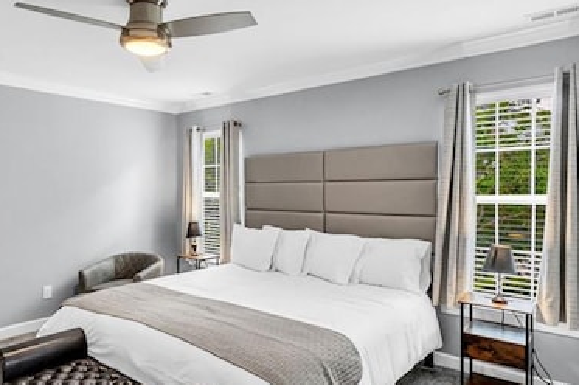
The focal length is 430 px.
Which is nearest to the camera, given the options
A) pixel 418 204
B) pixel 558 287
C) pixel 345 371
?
pixel 345 371

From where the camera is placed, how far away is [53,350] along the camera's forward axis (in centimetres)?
248

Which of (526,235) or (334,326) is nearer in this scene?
(334,326)

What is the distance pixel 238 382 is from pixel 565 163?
2.67 m

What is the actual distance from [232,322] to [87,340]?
990mm

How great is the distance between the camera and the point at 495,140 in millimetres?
3649

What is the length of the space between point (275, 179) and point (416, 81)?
1.72 meters

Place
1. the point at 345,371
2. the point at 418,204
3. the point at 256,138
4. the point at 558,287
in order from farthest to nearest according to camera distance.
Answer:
the point at 256,138
the point at 418,204
the point at 558,287
the point at 345,371

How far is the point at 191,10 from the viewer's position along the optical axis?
2.70 metres

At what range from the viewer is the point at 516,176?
11.7 ft

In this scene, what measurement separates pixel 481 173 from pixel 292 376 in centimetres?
246

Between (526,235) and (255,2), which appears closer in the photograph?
(255,2)

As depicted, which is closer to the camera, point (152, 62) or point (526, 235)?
point (152, 62)

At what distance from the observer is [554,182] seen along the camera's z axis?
323 cm

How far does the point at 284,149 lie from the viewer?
4815mm

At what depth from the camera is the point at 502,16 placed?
3134 millimetres

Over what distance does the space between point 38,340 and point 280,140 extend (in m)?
3.16

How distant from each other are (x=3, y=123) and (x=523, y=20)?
14.9ft

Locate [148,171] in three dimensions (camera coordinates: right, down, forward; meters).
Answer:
(-1.88, -0.28, 5.45)

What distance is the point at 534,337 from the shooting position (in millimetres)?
3444

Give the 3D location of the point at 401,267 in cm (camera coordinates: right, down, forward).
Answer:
(86, 60, 357)

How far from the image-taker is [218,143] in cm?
558

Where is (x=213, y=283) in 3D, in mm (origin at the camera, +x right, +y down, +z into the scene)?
(-680, 789, 3668)
